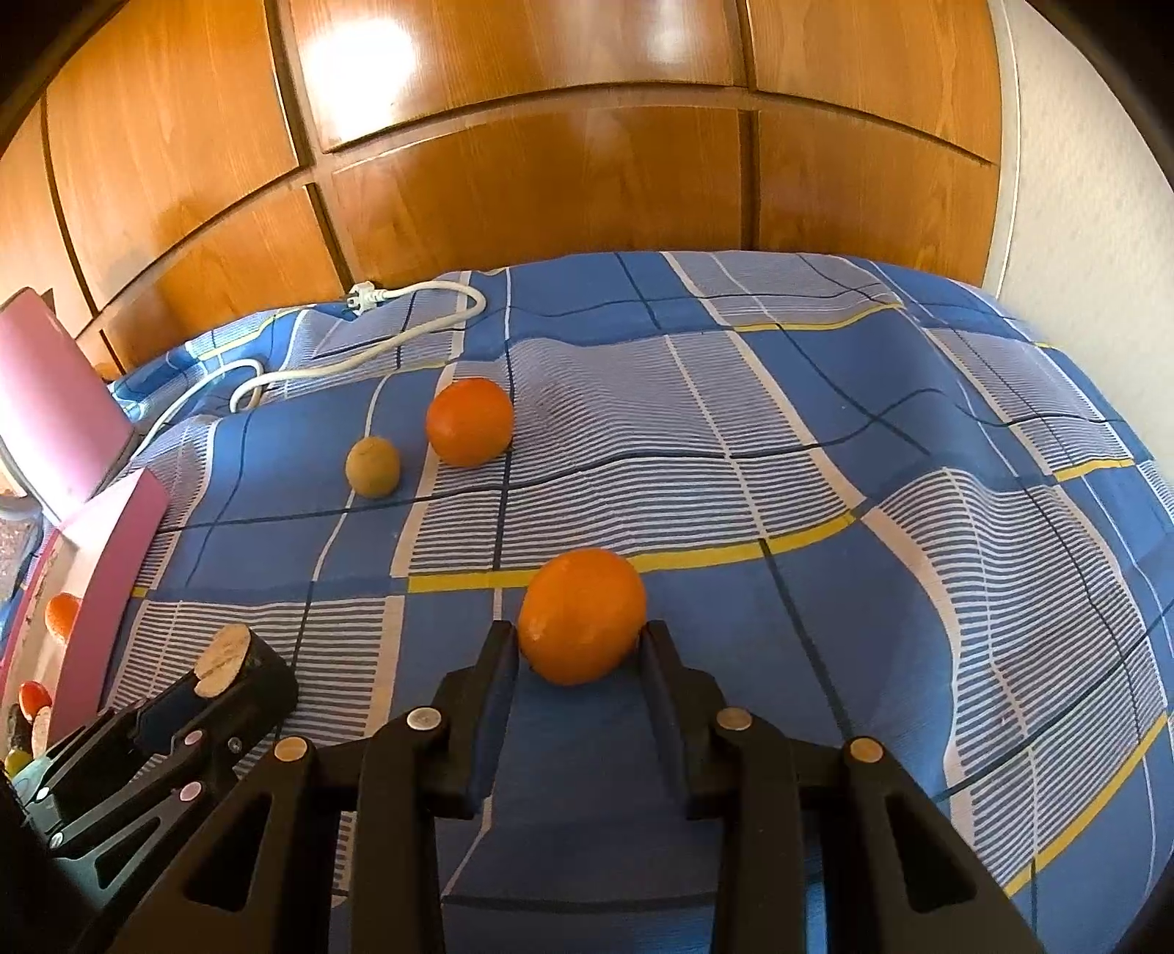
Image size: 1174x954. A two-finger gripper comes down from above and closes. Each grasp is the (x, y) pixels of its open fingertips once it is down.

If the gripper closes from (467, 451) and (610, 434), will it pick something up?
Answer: No

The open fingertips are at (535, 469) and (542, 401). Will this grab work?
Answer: No

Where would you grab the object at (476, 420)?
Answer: [[420, 434], [545, 422]]

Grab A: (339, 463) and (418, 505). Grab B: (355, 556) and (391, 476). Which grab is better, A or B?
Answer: A

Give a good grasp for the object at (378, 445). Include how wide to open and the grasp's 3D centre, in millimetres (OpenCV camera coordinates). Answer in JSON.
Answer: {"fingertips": [[340, 514], [412, 443]], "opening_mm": 50, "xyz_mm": [-91, -16, 193]}

